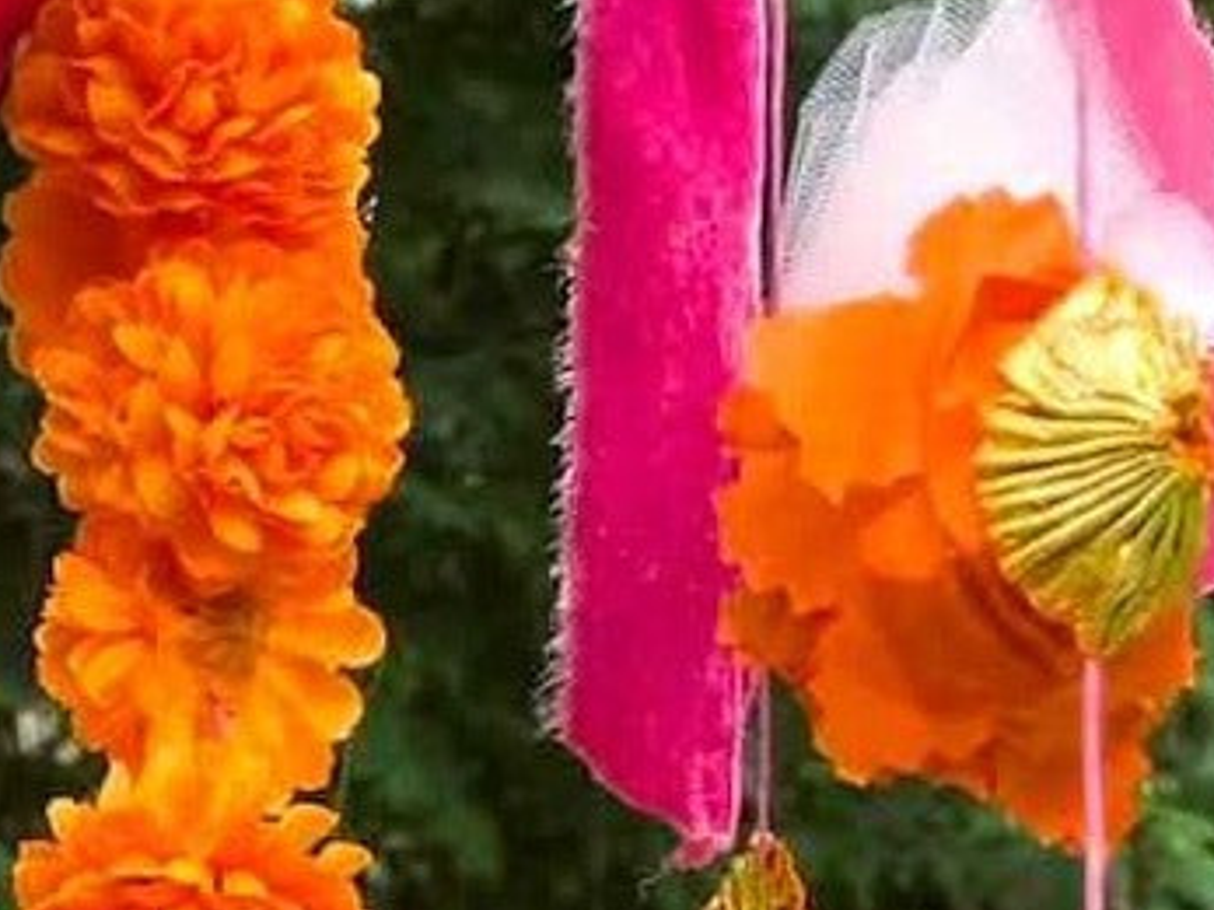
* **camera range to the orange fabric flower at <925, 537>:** 33 inches
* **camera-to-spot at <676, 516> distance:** 39 inches
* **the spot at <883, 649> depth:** 34 inches
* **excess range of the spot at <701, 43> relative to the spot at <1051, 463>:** 6 inches
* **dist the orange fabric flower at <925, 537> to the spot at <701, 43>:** 6 inches
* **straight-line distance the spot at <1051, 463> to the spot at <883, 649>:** 2 inches
